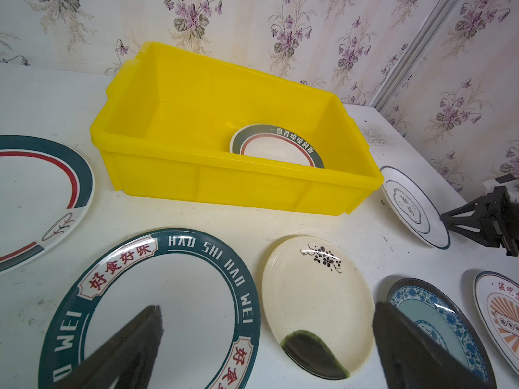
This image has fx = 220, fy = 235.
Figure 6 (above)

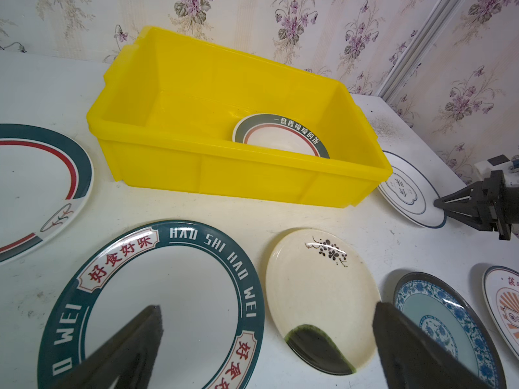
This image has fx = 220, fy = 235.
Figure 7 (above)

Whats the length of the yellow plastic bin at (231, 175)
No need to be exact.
Roughly 35 cm.
